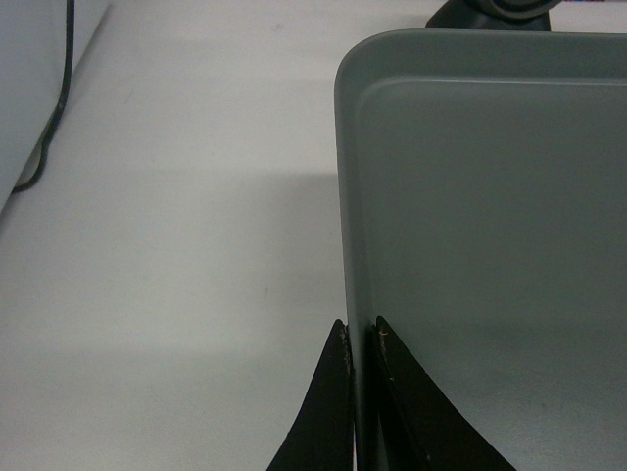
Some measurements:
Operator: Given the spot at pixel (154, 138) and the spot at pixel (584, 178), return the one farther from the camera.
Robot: spot at pixel (154, 138)
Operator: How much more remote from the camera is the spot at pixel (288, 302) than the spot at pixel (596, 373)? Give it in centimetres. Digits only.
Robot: 10.2
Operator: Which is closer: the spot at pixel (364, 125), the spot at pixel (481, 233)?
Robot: spot at pixel (481, 233)
